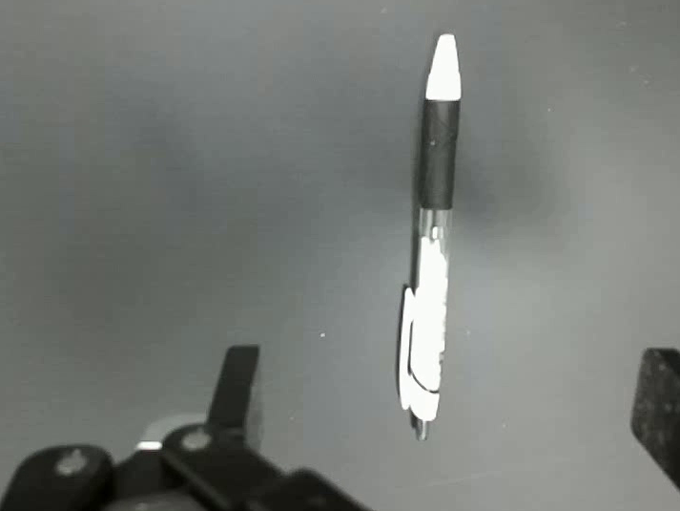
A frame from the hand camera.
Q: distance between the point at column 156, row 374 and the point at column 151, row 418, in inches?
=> 0.7 in
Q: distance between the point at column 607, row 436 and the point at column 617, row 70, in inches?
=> 5.2 in
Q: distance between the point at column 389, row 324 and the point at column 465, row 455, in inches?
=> 2.4 in
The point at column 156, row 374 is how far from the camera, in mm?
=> 253 mm
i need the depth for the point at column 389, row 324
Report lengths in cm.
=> 25.0 cm
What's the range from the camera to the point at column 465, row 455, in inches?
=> 10.4 in
